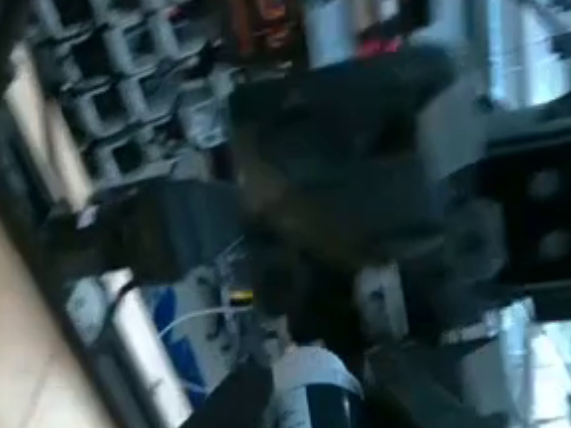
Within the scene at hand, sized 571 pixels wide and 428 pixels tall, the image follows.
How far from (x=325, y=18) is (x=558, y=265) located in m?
0.101

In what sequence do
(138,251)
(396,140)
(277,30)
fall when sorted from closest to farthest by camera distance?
1. (396,140)
2. (277,30)
3. (138,251)

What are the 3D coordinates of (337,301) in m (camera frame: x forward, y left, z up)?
(0.187, -0.015, -0.026)

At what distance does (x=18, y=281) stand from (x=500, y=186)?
16.14 inches

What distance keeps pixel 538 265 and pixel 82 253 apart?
15.76 inches

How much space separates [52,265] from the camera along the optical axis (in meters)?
0.516

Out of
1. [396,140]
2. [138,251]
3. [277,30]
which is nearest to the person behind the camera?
[396,140]

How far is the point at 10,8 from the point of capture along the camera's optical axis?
41.4 centimetres

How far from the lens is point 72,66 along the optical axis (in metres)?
1.901

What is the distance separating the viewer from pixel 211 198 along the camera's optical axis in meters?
0.502

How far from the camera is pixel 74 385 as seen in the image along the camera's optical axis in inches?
21.72

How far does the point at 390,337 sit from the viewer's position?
18.3 centimetres

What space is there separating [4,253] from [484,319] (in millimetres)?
407

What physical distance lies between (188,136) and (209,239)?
1.657 m

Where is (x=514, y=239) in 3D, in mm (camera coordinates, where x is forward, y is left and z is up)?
(201, -70, -8)

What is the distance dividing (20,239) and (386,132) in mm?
418

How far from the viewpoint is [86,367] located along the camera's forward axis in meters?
0.572

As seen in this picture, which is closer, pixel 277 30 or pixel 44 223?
pixel 277 30

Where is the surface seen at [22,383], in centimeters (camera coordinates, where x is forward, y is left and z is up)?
(47.2, 20.0, -12.8)

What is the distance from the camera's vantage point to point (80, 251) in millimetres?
518

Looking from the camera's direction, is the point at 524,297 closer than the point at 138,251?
Yes

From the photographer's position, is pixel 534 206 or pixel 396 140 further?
pixel 534 206

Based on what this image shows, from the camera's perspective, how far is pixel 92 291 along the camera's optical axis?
1.862ft
